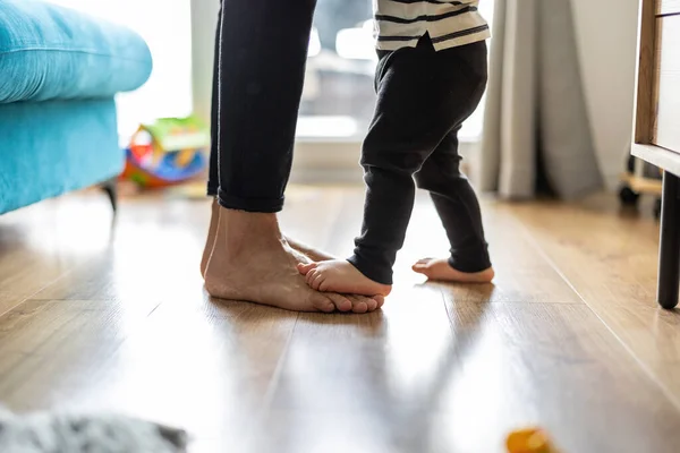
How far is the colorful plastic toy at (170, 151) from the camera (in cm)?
265.8
